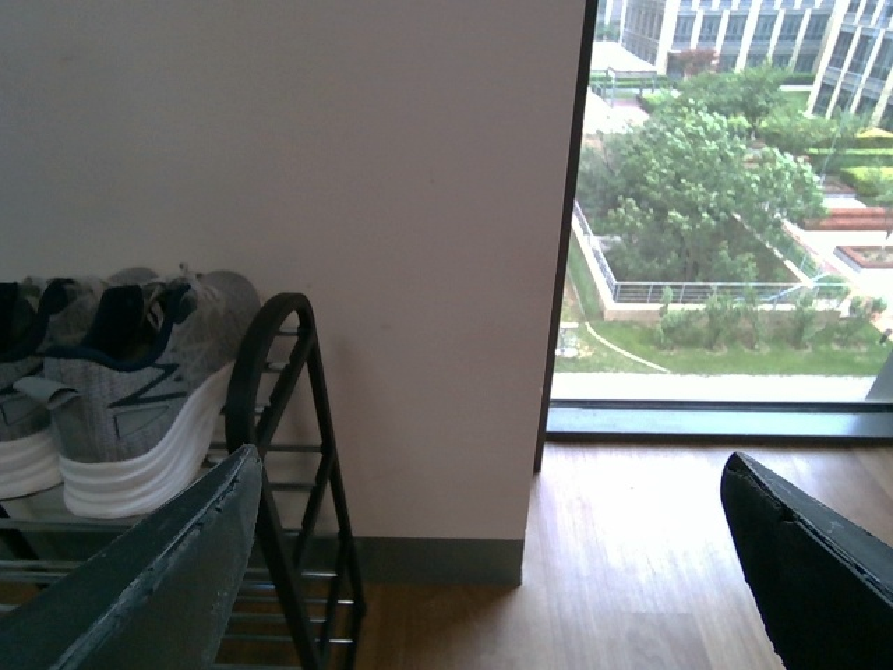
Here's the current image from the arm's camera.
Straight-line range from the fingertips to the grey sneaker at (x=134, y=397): 31.9 centimeters.
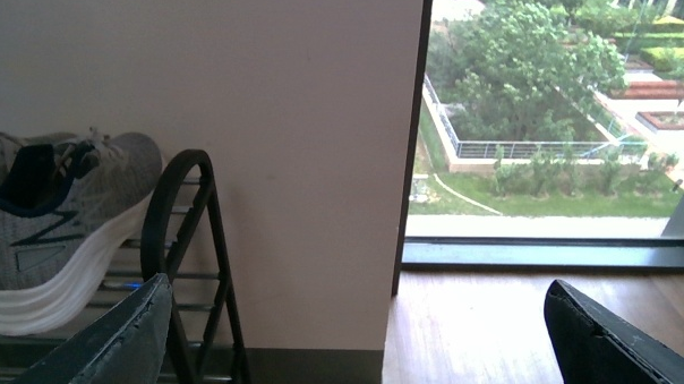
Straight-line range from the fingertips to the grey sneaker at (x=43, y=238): 31.4 centimeters.
